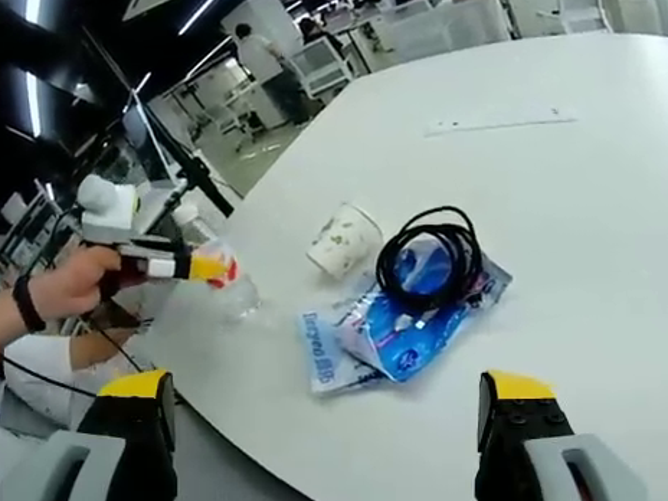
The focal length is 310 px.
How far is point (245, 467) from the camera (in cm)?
25.0
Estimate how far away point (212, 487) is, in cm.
24.2
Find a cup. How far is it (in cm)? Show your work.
Location: (350, 235)
Edge pixels: (322, 270), (368, 216)
Size in pixels = sqrt((368 - 322)**2 + (270 - 216)**2) = 71 px
Actual size ~ 8.2 cm
Distance = focal length * actual size / size in pixels = 310 * 8.2 / 71 = 35.8 cm
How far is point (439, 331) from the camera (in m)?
0.241
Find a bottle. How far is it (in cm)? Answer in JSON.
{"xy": [238, 298], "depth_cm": 40.1}
